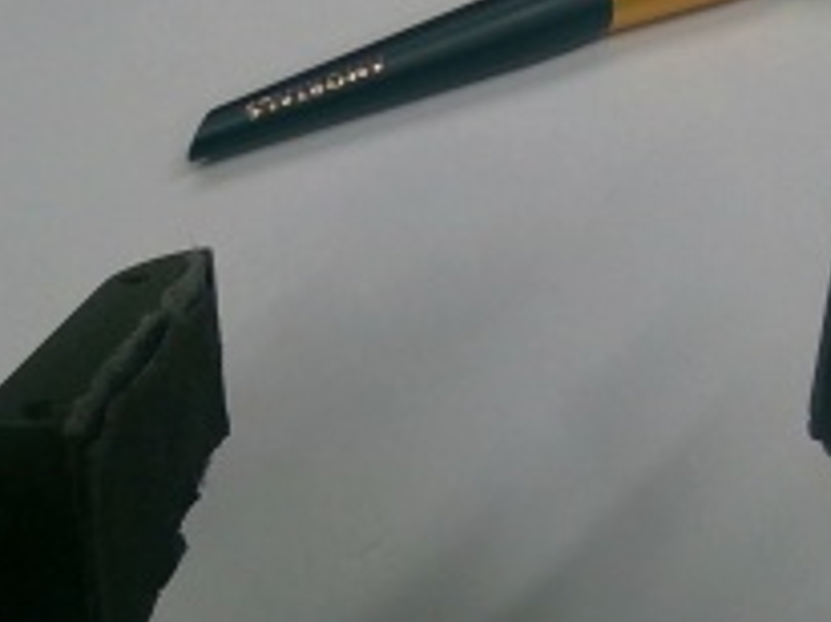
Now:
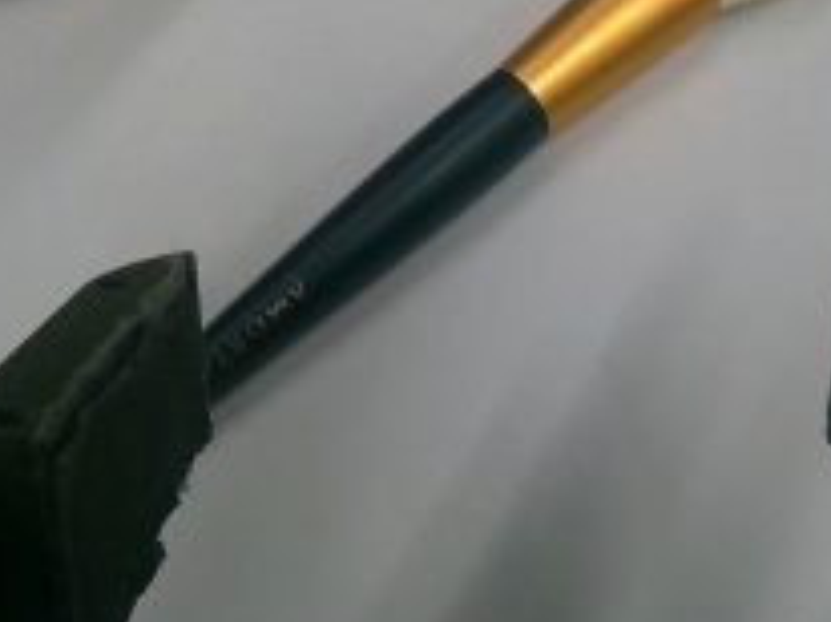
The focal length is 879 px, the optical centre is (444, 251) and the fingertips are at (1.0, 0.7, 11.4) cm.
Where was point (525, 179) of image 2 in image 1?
[584, 67]
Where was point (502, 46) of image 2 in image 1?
out of view
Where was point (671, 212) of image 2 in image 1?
[698, 116]
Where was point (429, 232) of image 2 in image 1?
[494, 64]
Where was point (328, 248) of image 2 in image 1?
[412, 45]
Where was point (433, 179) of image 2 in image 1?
[512, 22]
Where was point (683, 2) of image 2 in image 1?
out of view
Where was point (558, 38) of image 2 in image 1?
out of view
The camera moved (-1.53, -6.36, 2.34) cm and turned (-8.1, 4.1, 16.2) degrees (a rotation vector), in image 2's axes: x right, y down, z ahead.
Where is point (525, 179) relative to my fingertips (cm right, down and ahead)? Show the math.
Match in image 1: (584, 67)
Lens distortion: small
Corrected for the turn = (584, 67) rotated by (8.1, -4.1, -16.2) degrees = (449, -89)
Parallax in y = -89 − 179 = -268 px
Pixels from centre = -89 − 251 = -340 px
Depth = (focal length × move down − pixels from centre × move ahead) ÷ parallax = (879 × (-6.36) − (-340) × 2.34) ÷ (-268) = (-5590.44 − (-795.6)) ÷ (-268) = -4794.84 ÷ (-268) = 17.9 cm
Right of the camera = (x − centre x) × depth ÷ focal length = (525 − 444) × 17.9 ÷ 879 = 1.6 cm
Down from the camera = (y − centre y) × depth ÷ focal length = (179 − 251) × 17.9 ÷ 879 = -1.5 cm
From the fingertips = (right, down, depth) − fingertips = (1.6, -1.5, 17.9) − (1.0, 0.7, 11.4) = (0.6, -2.2, 6.5) cm
If I closed now, would that point be between the fingertips? no
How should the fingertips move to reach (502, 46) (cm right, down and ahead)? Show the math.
Match in image 1: out of view, so can't triangulate
Depth ≈ 18.9 cm
Right of the camera = (x − centre x) × depth ÷ focal length = (502 − 444) × 18.9 ÷ 879 = 1.2 cm
Down from the camera = (y − centre y) × depth ÷ focal length = (46 − 251) × 18.9 ÷ 879 = -4.4 cm
From the fingertips = (right, down, depth) − fingertips = (1.2, -4.4, 18.9) − (1.0, 0.7, 11.4) = (0.2, -5.1, 7.5) cm
If I closed now, would that point be between the fingertips? no
